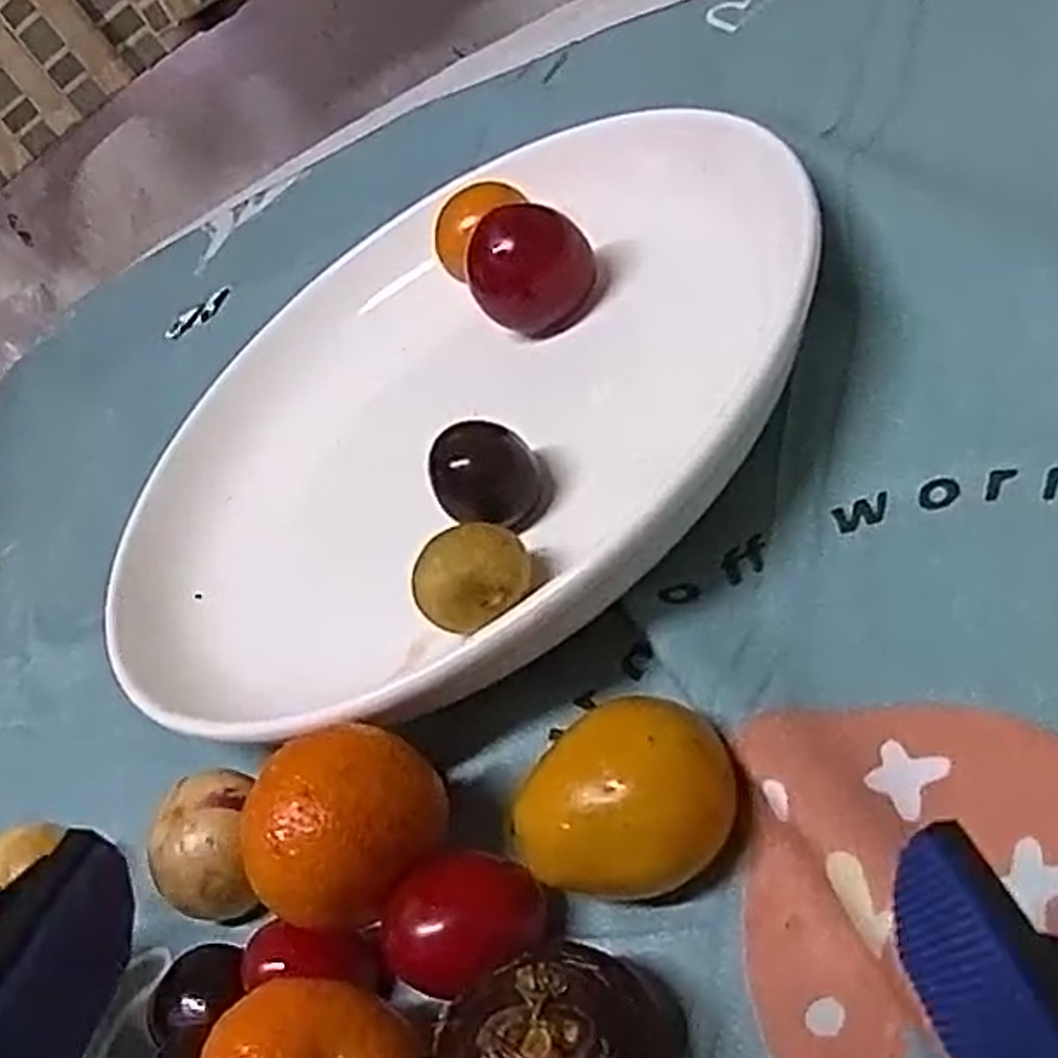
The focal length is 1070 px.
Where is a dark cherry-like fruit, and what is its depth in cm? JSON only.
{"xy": [529, 261], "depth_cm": 32.5}
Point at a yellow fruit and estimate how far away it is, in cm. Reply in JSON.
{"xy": [625, 809], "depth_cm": 18.5}
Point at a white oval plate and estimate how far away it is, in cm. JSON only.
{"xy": [259, 613], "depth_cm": 33.6}
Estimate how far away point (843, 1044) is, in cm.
15.7
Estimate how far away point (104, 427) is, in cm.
54.4
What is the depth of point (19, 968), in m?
0.08
